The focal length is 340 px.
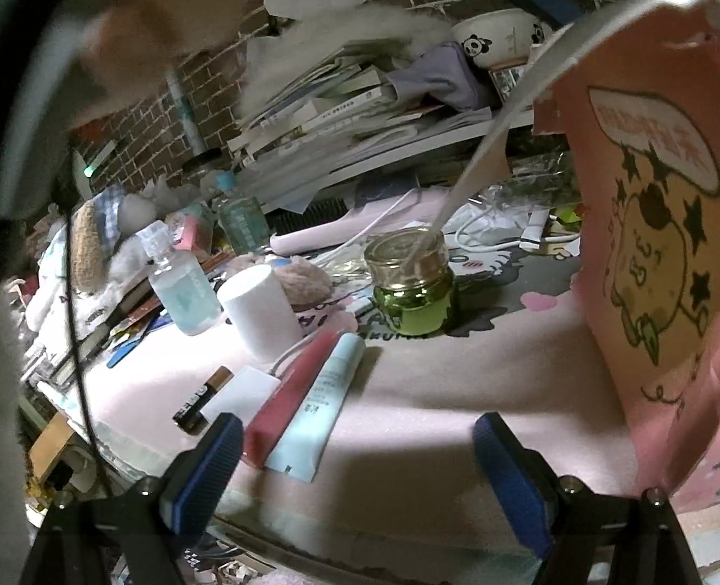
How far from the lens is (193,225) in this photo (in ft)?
1.324

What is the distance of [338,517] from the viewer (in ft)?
0.343

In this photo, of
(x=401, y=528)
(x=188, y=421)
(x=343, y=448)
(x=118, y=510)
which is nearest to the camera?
(x=118, y=510)

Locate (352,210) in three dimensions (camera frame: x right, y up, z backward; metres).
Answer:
(-0.007, 0.081, -0.322)

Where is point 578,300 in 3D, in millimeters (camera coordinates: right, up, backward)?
(123, -1, -159)

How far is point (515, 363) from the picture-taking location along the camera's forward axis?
14.2 centimetres

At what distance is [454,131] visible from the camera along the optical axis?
0.274 m

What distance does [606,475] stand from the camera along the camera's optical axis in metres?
0.080

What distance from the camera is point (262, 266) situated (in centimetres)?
20.6

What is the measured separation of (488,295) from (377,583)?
0.166 metres

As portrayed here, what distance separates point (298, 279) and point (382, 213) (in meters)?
0.120

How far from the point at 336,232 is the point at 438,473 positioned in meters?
0.253

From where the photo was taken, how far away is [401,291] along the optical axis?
169mm

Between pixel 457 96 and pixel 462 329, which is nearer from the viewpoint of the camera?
pixel 462 329

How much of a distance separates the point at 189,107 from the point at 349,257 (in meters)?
0.706

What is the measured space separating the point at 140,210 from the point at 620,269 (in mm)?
499

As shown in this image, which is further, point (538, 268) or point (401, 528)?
point (538, 268)

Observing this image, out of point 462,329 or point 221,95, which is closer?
point 462,329

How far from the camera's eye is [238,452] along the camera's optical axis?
0.338 feet

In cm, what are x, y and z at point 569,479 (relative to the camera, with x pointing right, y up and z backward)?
(5.7, -4.8, -6.5)

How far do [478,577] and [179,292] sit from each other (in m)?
0.277

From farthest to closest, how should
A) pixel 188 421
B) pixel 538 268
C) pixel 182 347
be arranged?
1. pixel 182 347
2. pixel 538 268
3. pixel 188 421

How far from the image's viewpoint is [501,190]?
292mm
